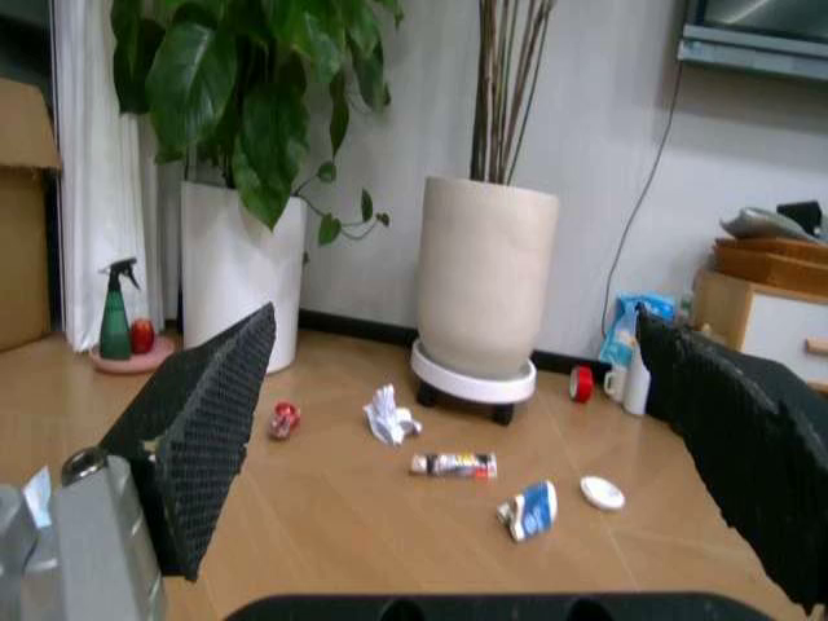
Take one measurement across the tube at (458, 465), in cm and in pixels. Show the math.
Real span ≈ 20.5 cm
Edge pixels: (410, 465), (496, 465)
Apparent span = 496 - 410 = 86 px
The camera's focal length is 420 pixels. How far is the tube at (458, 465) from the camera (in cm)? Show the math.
Depth = focal length * real span / apparent span = 420 * 20.5 / 86 = 100.1 cm
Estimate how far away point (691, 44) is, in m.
1.388
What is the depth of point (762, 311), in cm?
129.9
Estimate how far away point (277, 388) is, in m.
1.213
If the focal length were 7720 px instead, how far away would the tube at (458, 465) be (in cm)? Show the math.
Depth = focal length * real span / apparent span = 7720 * 20.5 / 86 = 1840.2 cm
